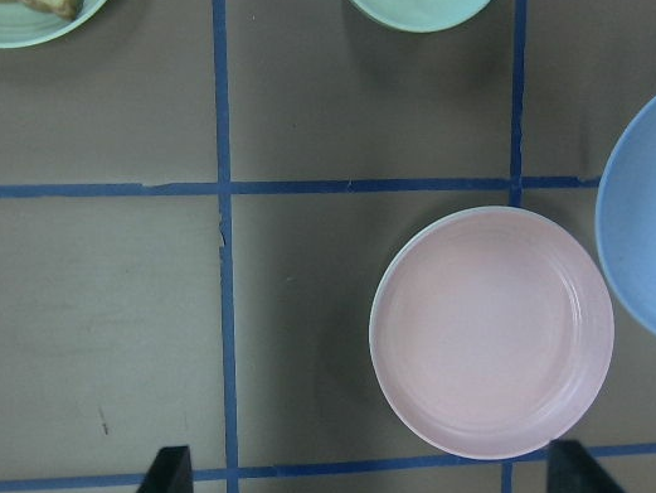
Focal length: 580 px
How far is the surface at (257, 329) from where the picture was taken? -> 48.6 cm
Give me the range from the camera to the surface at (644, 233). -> 46.3 cm
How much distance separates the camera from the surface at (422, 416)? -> 49.3 cm
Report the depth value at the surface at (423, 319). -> 49.3 cm
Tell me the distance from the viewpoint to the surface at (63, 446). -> 48.0 cm
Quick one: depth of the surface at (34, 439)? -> 47.7 cm
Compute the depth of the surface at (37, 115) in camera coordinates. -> 45.0 cm
